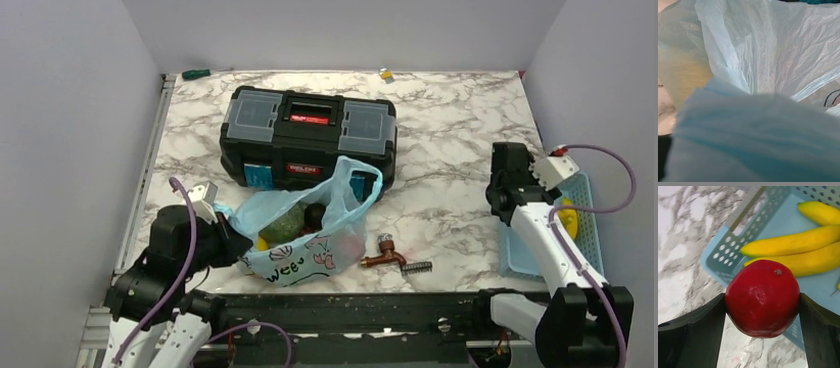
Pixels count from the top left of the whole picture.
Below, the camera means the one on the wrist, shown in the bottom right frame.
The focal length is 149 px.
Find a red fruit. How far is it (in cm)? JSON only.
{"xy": [760, 296], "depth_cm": 11.5}
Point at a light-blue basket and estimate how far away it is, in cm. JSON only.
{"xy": [723, 254], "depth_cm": 22.4}
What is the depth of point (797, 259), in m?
0.231
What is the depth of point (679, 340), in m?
0.068
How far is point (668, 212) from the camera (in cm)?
32.2
